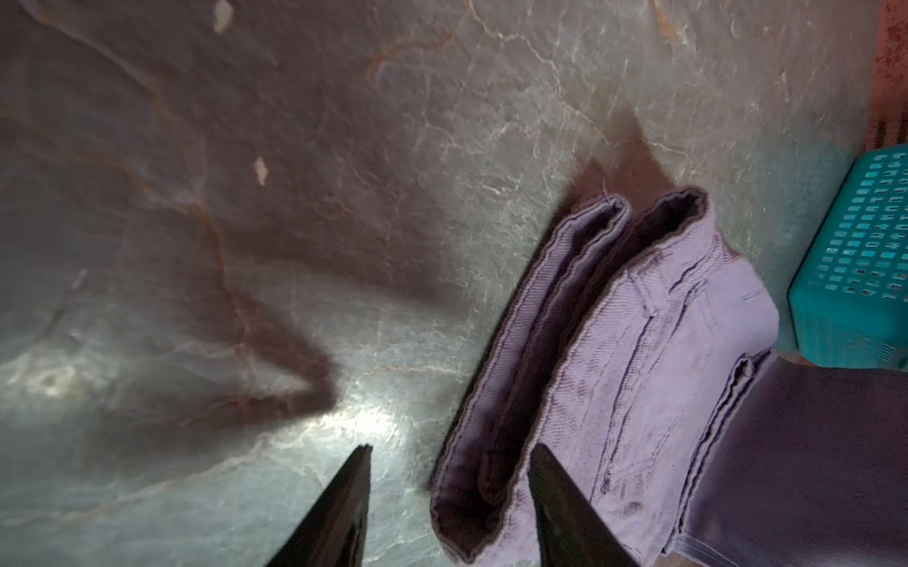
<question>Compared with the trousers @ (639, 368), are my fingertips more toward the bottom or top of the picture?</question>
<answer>bottom</answer>
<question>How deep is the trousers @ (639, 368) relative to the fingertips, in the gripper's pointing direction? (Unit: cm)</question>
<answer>6.3 cm</answer>
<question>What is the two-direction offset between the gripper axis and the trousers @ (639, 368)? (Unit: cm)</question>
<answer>right: 9.6 cm, down: 2.2 cm</answer>
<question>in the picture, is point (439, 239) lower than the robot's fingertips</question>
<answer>no</answer>
